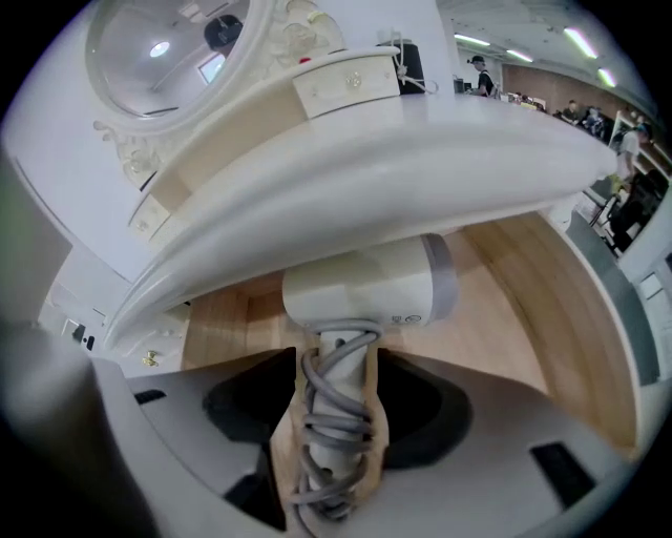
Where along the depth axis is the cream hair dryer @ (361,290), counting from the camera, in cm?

8.1

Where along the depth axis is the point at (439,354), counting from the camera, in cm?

10.9

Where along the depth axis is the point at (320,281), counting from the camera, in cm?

8.2

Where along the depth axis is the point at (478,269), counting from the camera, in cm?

12.7

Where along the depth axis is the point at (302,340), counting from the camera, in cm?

15.2

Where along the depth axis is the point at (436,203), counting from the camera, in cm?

3.4

